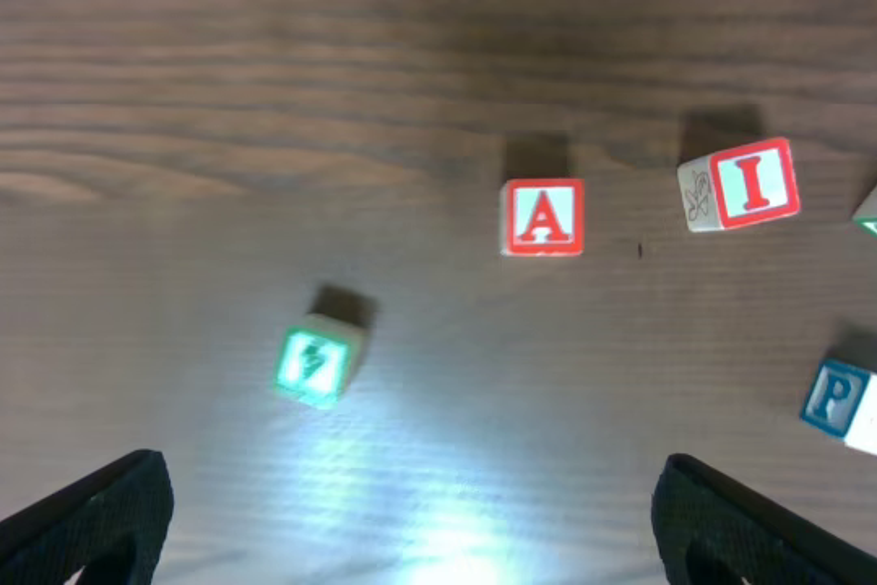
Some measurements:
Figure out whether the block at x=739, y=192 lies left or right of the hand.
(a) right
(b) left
a
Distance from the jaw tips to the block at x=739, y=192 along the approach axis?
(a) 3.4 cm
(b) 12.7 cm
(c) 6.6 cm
b
